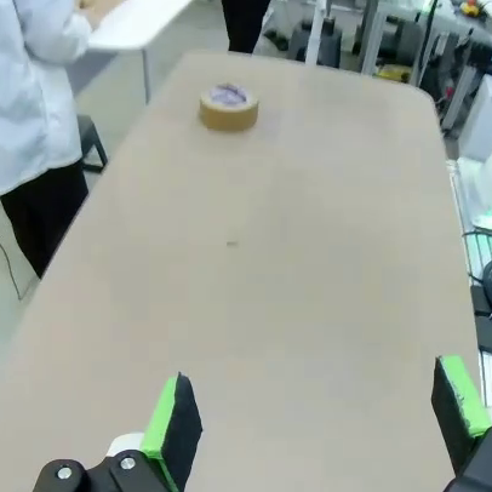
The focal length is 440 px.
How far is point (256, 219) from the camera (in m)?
0.647
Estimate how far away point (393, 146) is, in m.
0.816
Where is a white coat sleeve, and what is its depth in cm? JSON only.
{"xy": [57, 33], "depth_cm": 65.4}
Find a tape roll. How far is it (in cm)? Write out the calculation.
Position in the image: (229, 106)
Edge pixels: (200, 107), (257, 107)
Size in pixels = 257 - 200 = 57 px
Actual size: about 10.3 cm
Depth = focal length * actual size / size in pixels = 440 * 10.3 / 57 = 79.5 cm
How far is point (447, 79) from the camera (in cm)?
261.2
